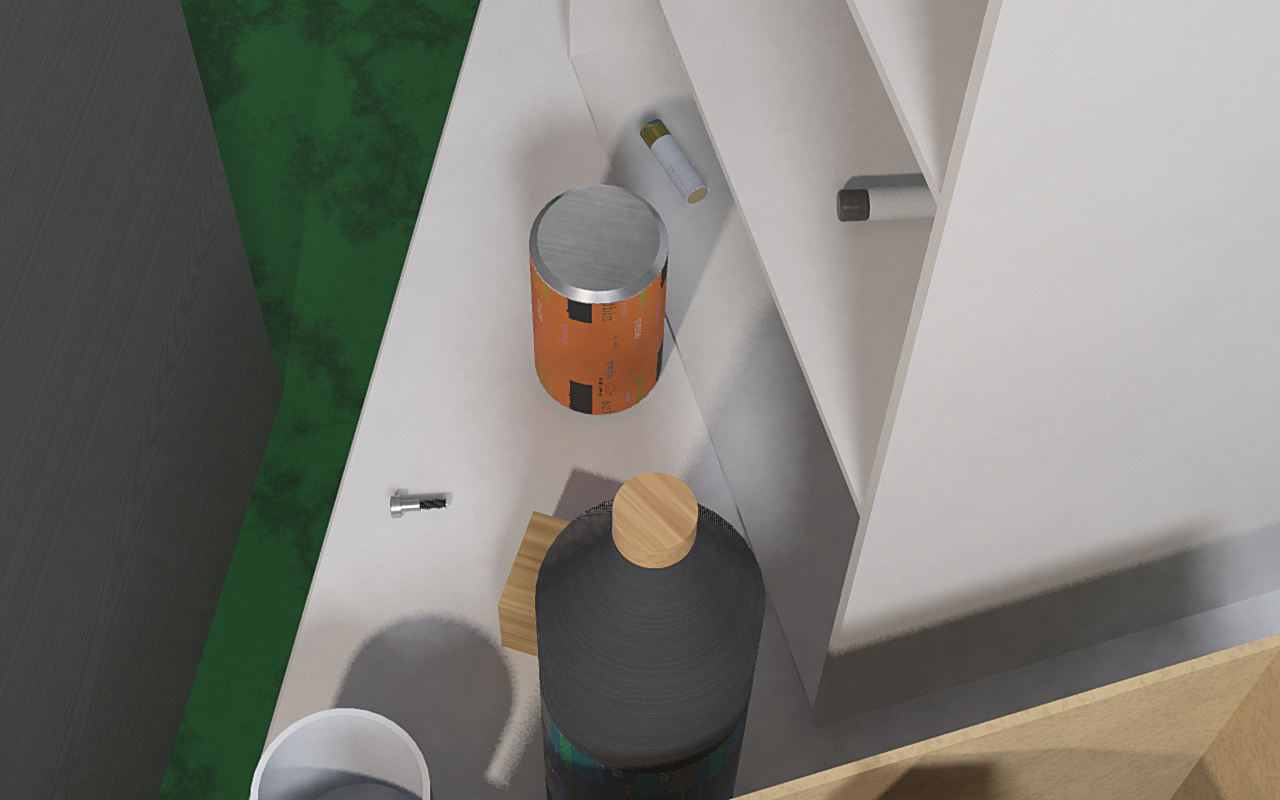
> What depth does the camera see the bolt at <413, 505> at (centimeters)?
112.3 centimetres
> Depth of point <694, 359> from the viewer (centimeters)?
116.6 centimetres
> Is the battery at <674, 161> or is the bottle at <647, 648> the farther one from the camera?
The battery
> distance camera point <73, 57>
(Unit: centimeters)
144.5 centimetres
